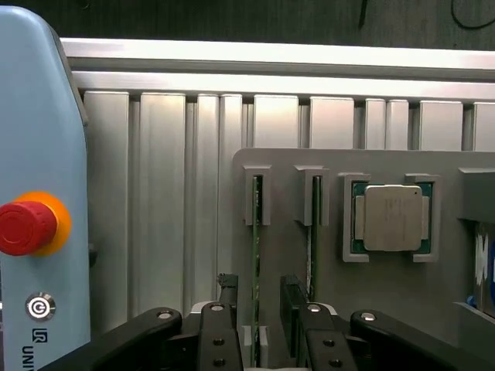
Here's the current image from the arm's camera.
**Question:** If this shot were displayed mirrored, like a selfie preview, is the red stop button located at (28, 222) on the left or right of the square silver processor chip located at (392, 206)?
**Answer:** right

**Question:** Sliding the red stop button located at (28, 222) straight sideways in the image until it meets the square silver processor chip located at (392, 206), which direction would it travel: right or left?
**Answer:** right

